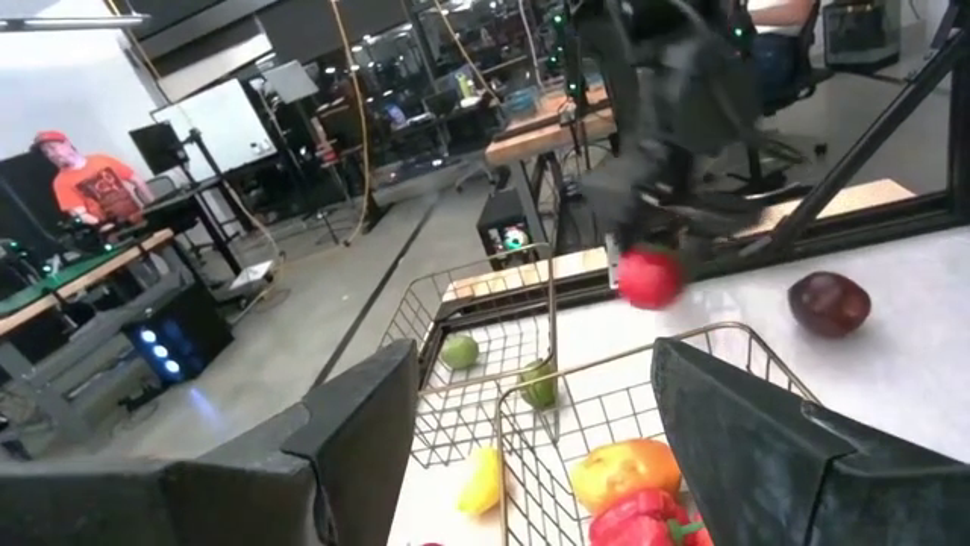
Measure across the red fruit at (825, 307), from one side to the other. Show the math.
True size ≈ 6.1 cm
Opposite edges: (814, 331), (841, 276)
Apparent size = √((841 − 814)² + (331 − 276)²) = 61 px
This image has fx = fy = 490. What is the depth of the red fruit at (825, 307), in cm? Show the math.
Depth = focal length × true size / apparent size = 490 × 6.1 / 61 = 49.0 cm
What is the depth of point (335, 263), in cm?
408.1
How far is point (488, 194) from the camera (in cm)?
425.0
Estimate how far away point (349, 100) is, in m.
4.145
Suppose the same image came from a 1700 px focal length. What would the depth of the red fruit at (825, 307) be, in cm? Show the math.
Depth = focal length × true size / apparent size = 1700 × 6.1 / 61 = 170.0 cm
